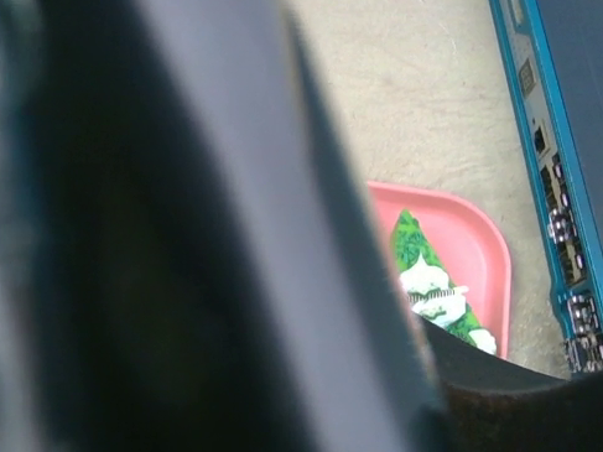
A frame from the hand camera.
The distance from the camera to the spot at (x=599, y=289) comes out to 0.22 metres.
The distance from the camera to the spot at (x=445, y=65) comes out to 0.31 metres.
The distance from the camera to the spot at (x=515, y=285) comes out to 0.26 metres.
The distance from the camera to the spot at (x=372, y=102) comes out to 0.30 metres.
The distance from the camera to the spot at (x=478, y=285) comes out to 0.26 metres.
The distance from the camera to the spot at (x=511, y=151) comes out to 0.29 metres.
